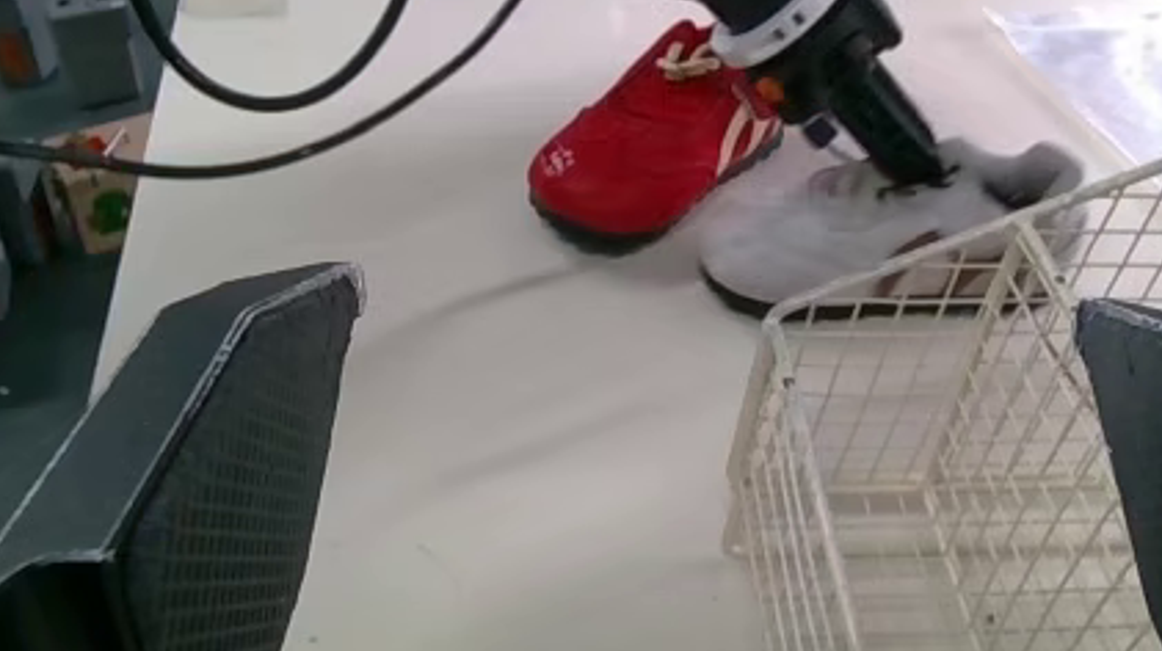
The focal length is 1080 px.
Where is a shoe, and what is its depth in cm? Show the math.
Position in the image: (680, 125)
Opposite edges: (605, 97), (691, 208)
Size in pixels = sqrt((691 - 605)^2 + (208 - 97)^2) = 140 px
True size: about 6.4 cm
Depth = focal length * true size / size in pixels = 1080 * 6.4 / 140 = 49.4 cm
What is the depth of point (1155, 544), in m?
0.087
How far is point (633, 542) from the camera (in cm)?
34.7
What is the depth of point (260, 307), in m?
0.080
